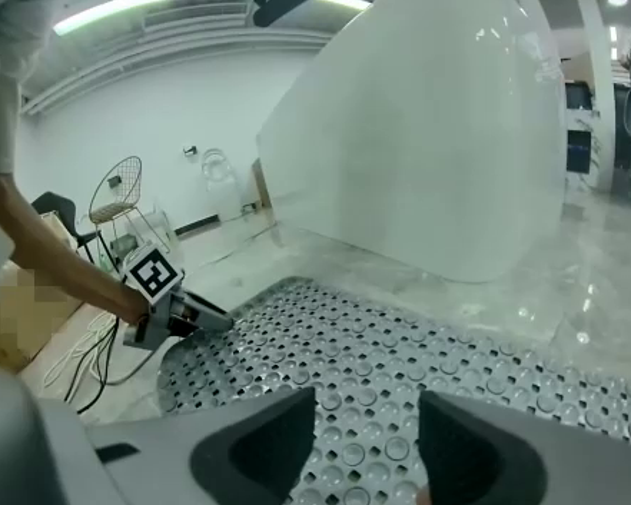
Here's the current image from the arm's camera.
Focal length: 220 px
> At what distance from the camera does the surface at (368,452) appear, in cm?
13.5cm
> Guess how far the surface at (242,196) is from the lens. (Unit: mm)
3277mm
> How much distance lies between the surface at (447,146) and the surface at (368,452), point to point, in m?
0.414m
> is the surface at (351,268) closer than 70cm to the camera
yep
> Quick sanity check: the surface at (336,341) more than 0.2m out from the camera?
yep
